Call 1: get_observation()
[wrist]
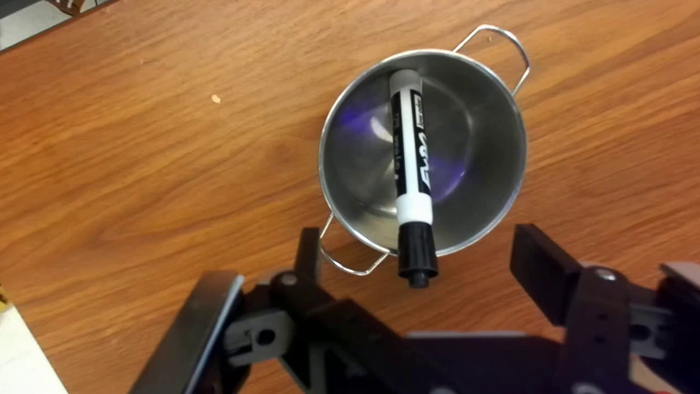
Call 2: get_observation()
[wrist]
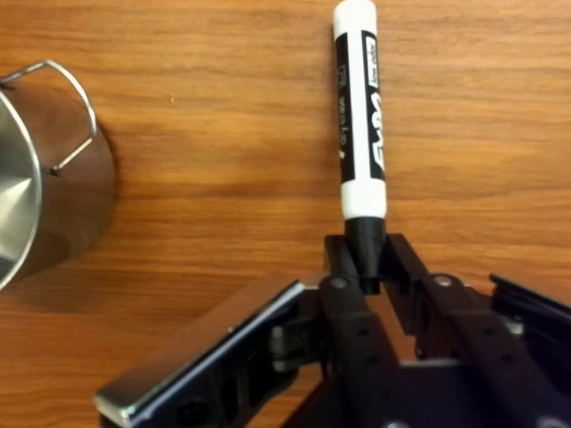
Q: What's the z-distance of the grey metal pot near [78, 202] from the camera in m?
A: 0.184 meters, roughly.
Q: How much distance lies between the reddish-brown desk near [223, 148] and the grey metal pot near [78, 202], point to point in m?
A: That's roughly 0.072 meters.
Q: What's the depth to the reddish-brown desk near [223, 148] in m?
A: I'd estimate 0.219 meters.
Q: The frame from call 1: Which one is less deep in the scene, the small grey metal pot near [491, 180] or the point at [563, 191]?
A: That would be the small grey metal pot near [491, 180].
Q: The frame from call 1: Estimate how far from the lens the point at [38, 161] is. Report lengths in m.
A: Depth: 0.264 meters.
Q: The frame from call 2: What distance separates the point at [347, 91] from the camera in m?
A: Roughly 0.176 meters.
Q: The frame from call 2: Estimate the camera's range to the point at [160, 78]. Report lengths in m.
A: It's 0.218 meters away.
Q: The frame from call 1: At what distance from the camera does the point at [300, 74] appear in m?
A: Estimated at 0.251 meters.
